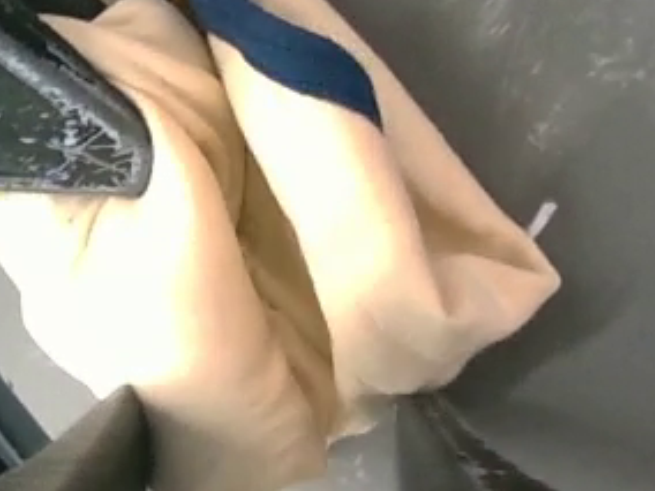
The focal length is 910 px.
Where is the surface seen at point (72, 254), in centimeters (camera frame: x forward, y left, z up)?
(14.3, 4.1, -0.2)

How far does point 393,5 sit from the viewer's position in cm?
13.8

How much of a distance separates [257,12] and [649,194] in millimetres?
60

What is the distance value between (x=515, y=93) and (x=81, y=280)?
72mm

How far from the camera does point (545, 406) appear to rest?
14.0 cm

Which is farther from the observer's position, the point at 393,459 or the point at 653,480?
the point at 393,459

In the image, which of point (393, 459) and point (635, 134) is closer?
point (635, 134)

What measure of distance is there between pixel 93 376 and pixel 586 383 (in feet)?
0.25

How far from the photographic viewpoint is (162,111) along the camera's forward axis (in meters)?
0.14

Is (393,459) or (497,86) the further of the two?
(393,459)

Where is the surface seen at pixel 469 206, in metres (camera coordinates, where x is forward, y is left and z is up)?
(0.129, -0.020, 0.005)

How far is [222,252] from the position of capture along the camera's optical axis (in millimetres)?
134

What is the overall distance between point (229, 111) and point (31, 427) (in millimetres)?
127

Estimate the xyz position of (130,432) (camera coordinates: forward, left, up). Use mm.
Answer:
(122, 27, -26)

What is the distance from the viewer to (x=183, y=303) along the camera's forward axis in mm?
130

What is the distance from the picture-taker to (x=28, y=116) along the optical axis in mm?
125

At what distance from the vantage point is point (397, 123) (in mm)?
130

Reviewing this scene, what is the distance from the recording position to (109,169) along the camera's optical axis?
13.4 cm

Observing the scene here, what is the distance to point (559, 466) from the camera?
14.1 centimetres

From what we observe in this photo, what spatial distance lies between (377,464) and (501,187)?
5.5 centimetres
